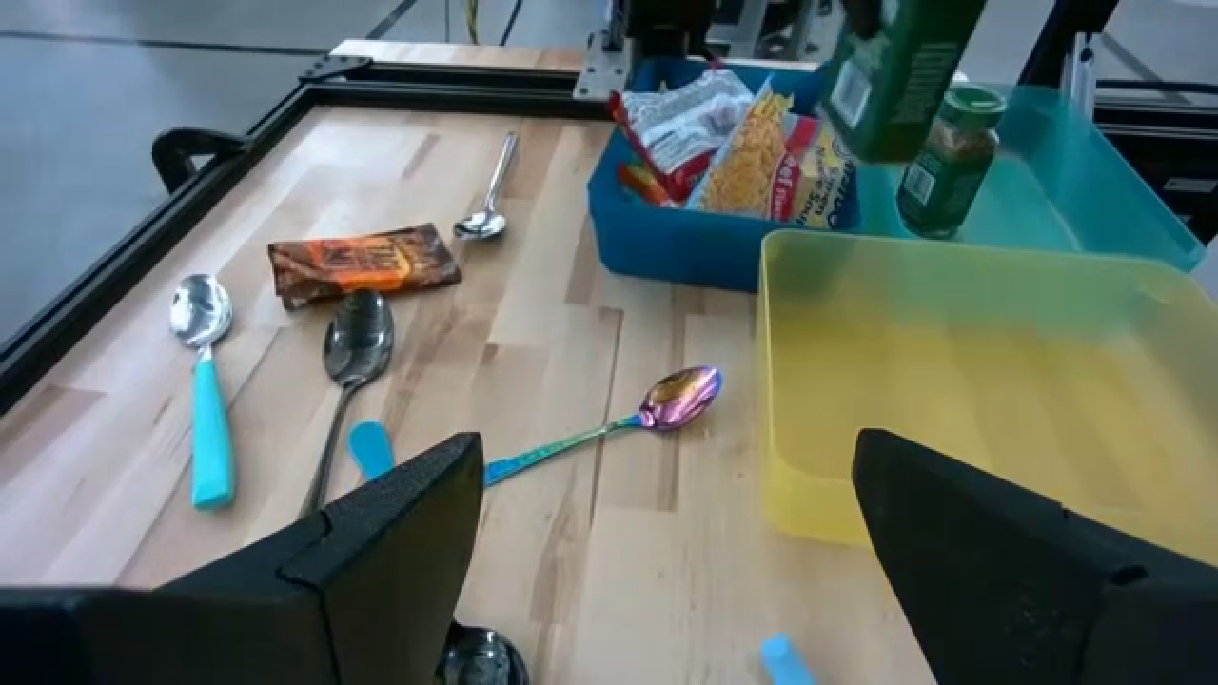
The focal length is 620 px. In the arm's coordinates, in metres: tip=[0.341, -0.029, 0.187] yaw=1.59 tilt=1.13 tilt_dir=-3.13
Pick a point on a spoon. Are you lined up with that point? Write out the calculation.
Spoon: pixel (200, 311)
Where the gripper would land, going straight down: below the picture
Offset right in the picture ≈ -0.285 m
Offset up in the picture ≈ 0.242 m
Picture right, in the arm's axes = (cos(yaw), sin(yaw)) = (cos(1.59), sin(1.59)) = (-0.019, 1.000)
Picture up, in the arm's axes = (-sin(yaw), cos(yaw)) = (-1.000, -0.019)
Move = offset right × picture right + offset up × picture up = -0.285 × (-0.019, 1.000) + 0.242 × (-1.000, -0.019) = (-0.237, -0.290) m
New position = tip + move = (0.341, -0.029) + (-0.237, -0.290) = (0.104, -0.319) m
Distance to move = √((-0.237)² + (-0.290)²) = 0.375 m
Lined up (within 0.02 m)? 0.375 ≥ 0.02, so no
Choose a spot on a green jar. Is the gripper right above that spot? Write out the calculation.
Green jar: pixel (944, 174)
Where the gripper would land, going straight down: below the picture
Offset right in the picture ≈ 0.237 m
Offset up in the picture ≈ 0.348 m
Picture right, in the arm's axes = (cos(yaw), sin(yaw)) = (cos(1.59), sin(1.59)) = (-0.019, 1.000)
Picture up, in the arm's axes = (-sin(yaw), cos(yaw)) = (-1.000, -0.019)
Move = offset right × picture right + offset up × picture up = 0.237 × (-0.019, 1.000) + 0.348 × (-1.000, -0.019) = (-0.353, 0.230) m
New position = tip + move = (0.341, -0.029) + (-0.353, 0.230) = (-0.012, 0.201) m
Distance to move = √((-0.353)² + 0.230²) = 0.421 m
Lined up (within 0.02 m)? 0.421 ≥ 0.02, so no
